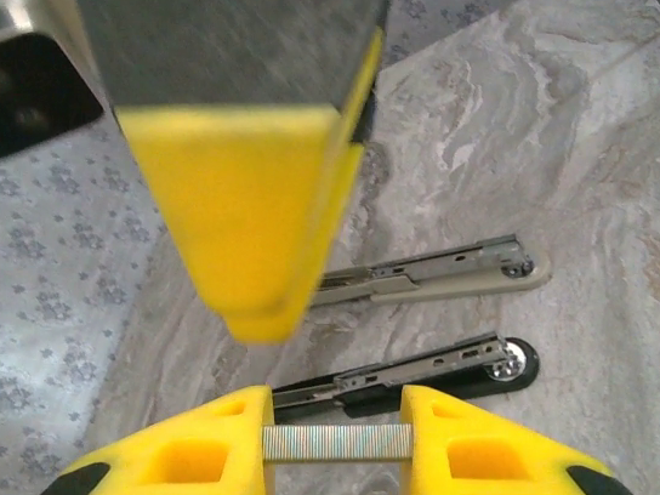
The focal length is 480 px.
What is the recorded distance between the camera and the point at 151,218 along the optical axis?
79.2cm

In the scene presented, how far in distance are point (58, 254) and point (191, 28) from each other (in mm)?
663

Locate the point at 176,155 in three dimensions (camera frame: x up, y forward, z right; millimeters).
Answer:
(14, 74, -24)

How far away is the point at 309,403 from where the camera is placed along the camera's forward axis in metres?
0.385

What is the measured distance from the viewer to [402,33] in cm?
68.6

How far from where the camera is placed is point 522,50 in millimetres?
510

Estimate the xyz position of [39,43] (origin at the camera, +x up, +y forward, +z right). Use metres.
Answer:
(0.054, 0.123, -0.077)

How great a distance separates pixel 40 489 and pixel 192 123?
636 millimetres

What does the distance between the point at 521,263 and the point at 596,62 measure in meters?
0.225

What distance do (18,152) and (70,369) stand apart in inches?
21.82

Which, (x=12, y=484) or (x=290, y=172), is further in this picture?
(x=12, y=484)

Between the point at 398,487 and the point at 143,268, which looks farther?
the point at 143,268

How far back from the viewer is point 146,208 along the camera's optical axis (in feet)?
2.590

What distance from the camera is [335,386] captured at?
375 millimetres

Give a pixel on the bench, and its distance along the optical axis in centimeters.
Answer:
(614, 130), 38.8 centimeters

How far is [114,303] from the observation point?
27.16 inches

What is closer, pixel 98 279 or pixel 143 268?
pixel 98 279

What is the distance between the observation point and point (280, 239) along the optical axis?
0.269 feet
